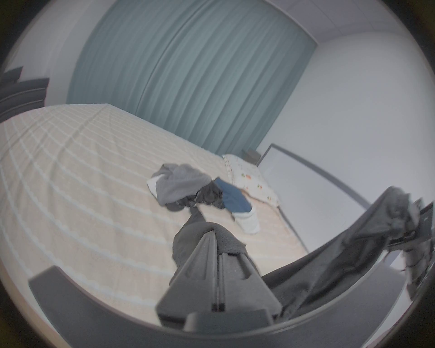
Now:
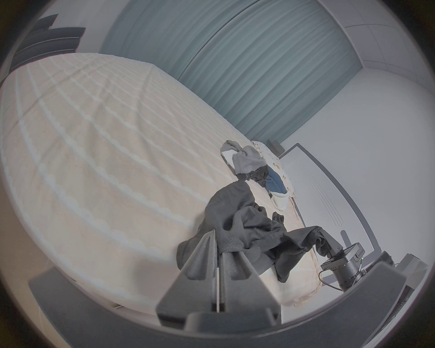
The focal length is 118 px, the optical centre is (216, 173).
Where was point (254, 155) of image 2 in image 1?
[188, 174]
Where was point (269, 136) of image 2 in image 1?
[242, 145]
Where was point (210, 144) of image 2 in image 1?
[136, 174]
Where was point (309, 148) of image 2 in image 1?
[284, 145]
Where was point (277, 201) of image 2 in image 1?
[242, 224]
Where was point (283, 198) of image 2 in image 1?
[248, 218]
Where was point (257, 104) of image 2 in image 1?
[219, 116]
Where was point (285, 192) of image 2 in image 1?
[249, 208]
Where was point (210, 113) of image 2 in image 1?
[161, 138]
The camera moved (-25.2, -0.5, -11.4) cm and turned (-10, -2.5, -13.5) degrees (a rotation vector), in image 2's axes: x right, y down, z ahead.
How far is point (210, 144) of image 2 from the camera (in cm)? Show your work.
Same point in image 1: (136, 174)
Lens distortion: too large to triangulate
Depth ~ 51.9 cm
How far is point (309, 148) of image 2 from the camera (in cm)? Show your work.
Same point in image 1: (284, 145)
Lens distortion: too large to triangulate
Depth ~ 116.6 cm
